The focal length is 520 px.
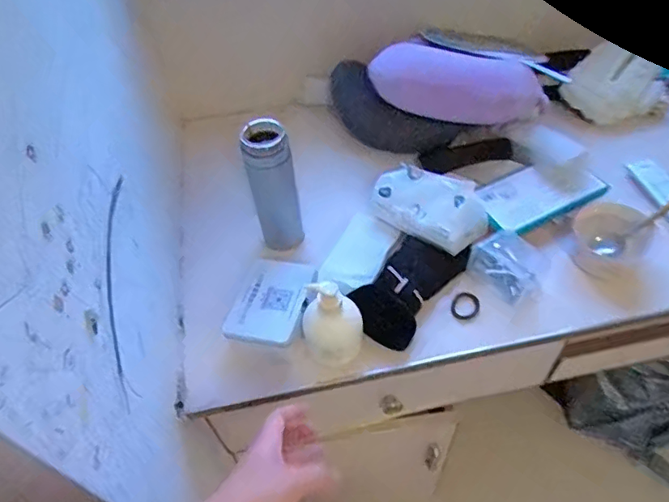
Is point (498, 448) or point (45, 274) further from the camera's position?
point (498, 448)

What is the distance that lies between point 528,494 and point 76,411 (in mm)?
1330

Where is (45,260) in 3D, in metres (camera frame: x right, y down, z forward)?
(-0.213, 0.007, 0.380)

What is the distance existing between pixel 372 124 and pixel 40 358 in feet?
2.38

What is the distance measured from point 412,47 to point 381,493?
1.17 meters

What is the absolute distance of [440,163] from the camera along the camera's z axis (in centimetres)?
94.4

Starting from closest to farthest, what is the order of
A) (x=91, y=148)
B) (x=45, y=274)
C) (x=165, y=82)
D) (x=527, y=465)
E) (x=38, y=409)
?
1. (x=38, y=409)
2. (x=45, y=274)
3. (x=91, y=148)
4. (x=165, y=82)
5. (x=527, y=465)

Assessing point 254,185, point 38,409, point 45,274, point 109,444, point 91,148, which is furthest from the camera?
point 254,185

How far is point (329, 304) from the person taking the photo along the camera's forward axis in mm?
612

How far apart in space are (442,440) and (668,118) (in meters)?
0.99

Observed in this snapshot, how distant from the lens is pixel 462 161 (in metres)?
0.93

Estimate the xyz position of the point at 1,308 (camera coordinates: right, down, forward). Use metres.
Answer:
(-0.204, 0.035, 0.315)

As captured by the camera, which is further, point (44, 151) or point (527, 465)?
point (527, 465)

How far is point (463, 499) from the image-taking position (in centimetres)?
141.9

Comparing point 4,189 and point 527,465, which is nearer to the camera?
point 4,189

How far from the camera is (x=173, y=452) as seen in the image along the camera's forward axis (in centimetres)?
58.9

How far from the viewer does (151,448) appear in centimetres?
52.6

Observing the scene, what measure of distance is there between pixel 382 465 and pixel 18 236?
4.239ft

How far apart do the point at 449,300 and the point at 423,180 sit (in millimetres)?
186

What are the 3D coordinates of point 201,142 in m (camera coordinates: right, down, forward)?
(-0.290, -0.237, 1.121)

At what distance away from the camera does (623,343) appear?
2.580ft

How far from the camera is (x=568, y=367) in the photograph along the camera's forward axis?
81.9cm

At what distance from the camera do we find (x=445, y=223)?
751 millimetres
